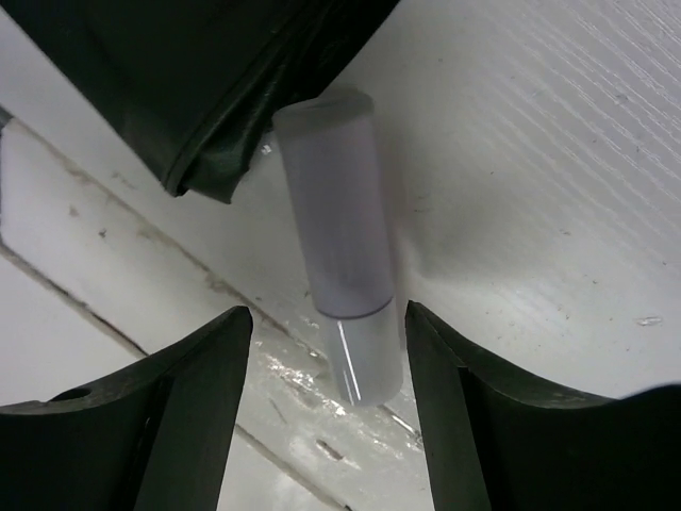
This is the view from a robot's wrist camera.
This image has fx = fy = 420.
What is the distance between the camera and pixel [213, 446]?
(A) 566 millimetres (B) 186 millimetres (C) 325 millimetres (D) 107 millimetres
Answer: (D) 107 millimetres
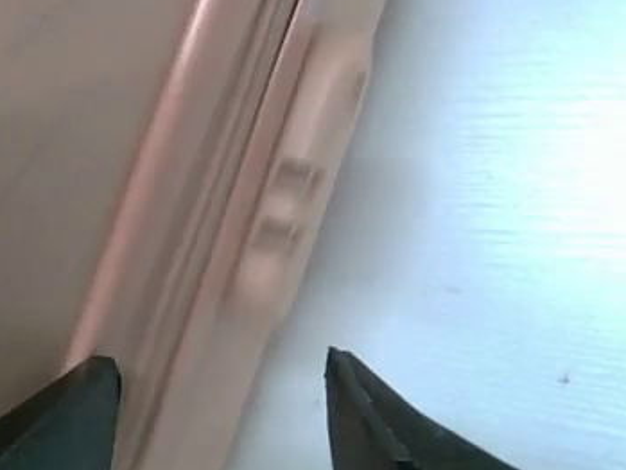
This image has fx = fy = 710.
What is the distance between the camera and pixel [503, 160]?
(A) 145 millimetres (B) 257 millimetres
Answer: (B) 257 millimetres
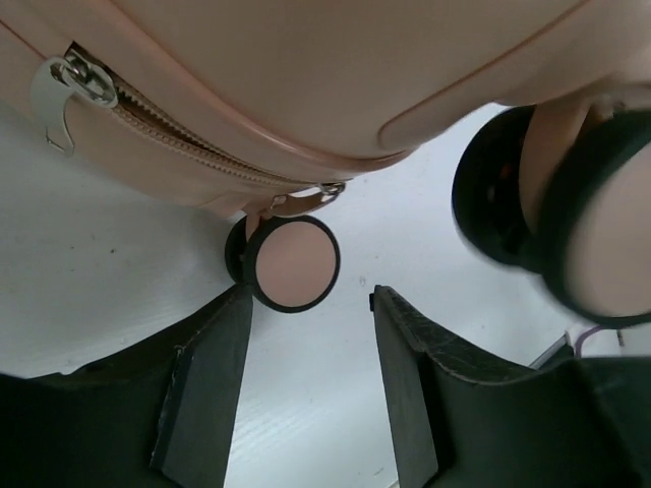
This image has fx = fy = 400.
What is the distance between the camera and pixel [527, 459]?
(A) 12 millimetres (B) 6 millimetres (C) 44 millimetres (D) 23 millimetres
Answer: (C) 44 millimetres
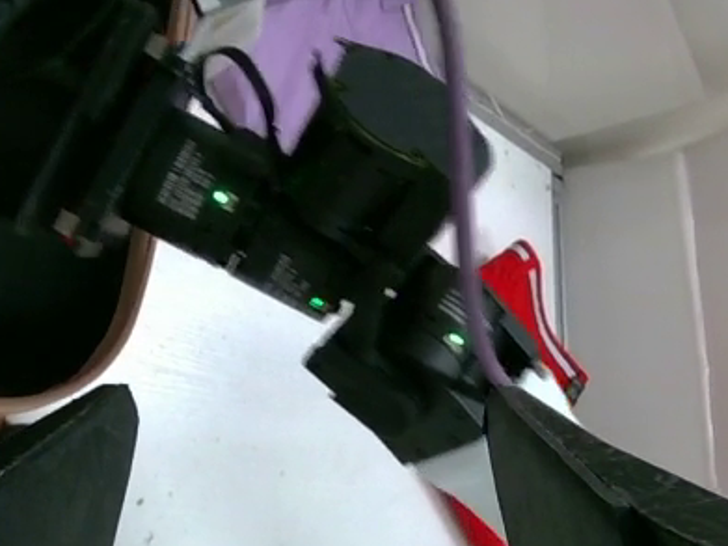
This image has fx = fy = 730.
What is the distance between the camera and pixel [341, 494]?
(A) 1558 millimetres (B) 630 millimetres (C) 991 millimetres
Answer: (B) 630 millimetres
